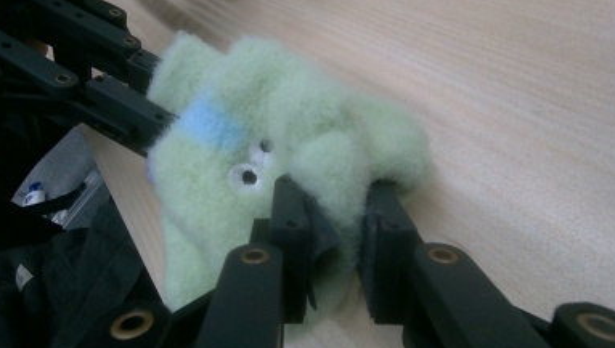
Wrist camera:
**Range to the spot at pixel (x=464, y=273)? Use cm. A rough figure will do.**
Roughly 6 cm from the viewpoint.

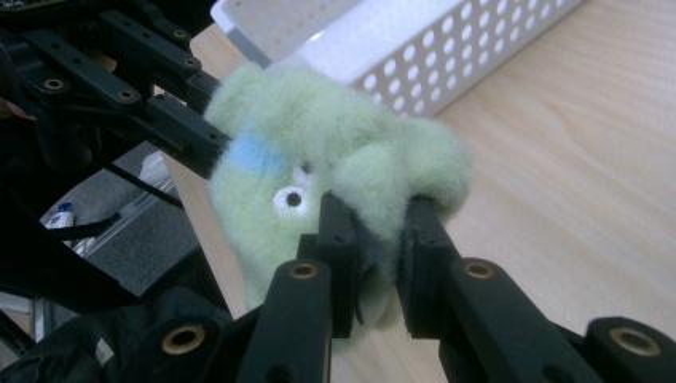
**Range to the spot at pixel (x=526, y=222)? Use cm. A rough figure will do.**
Roughly 20 cm from the viewpoint.

